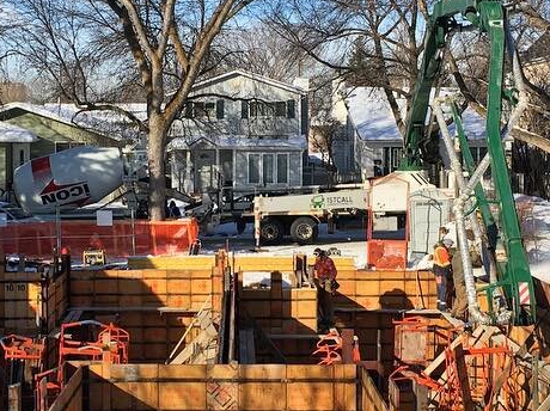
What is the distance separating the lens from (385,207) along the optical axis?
97.0ft

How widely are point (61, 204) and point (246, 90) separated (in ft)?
48.1

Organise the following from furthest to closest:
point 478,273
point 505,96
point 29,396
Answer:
point 478,273
point 505,96
point 29,396

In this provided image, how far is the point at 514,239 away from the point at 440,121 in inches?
123

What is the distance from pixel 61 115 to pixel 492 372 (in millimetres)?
37460

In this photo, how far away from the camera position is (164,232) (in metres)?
28.8

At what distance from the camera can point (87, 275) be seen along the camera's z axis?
61.6 ft

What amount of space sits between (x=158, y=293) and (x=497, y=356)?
21.0ft

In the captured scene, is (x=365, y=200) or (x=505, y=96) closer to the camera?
(x=505, y=96)

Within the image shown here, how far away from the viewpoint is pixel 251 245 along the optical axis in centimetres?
3221

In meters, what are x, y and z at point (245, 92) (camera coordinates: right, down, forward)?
(-1.32, -5.04, 47.17)

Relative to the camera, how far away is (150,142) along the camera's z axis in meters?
33.4

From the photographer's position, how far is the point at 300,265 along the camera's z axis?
19664mm

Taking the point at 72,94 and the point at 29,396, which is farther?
the point at 72,94

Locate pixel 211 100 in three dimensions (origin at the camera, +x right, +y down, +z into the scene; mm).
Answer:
(-2820, -4590, 46298)

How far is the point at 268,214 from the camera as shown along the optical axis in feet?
105

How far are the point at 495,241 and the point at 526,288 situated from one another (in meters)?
1.23

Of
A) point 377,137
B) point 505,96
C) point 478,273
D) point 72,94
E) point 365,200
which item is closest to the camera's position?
point 505,96

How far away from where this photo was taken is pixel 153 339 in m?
18.3

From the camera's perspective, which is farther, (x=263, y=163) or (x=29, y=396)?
(x=263, y=163)

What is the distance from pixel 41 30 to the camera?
3971cm

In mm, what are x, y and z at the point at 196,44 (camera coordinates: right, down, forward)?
(-2556, -5229, 34303)

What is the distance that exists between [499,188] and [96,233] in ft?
52.0
